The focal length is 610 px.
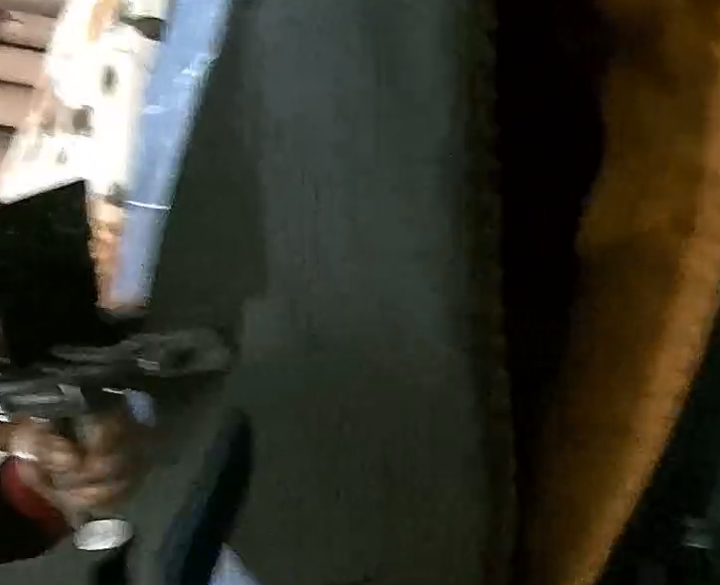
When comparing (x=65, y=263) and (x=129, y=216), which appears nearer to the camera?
(x=65, y=263)

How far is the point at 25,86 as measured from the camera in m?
1.09

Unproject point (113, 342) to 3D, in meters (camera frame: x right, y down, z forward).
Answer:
(-0.137, 0.029, 0.321)

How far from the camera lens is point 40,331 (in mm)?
284

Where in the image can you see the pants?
(379, 227)

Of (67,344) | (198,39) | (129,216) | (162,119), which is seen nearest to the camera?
(67,344)

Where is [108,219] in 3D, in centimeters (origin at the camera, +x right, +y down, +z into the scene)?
(-35.6, -9.8, 80.9)

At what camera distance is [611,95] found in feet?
0.29

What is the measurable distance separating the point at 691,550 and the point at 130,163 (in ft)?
2.77

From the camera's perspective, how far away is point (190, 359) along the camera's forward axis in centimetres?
24.8

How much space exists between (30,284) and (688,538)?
0.30 meters

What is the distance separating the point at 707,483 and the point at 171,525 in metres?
0.09

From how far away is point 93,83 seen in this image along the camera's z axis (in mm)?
815

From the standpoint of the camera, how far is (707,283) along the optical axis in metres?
0.07

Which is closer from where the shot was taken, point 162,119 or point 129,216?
point 162,119

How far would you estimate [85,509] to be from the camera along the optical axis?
31.8cm

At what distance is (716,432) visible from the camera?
0.09 meters

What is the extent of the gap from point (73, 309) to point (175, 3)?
60.1cm
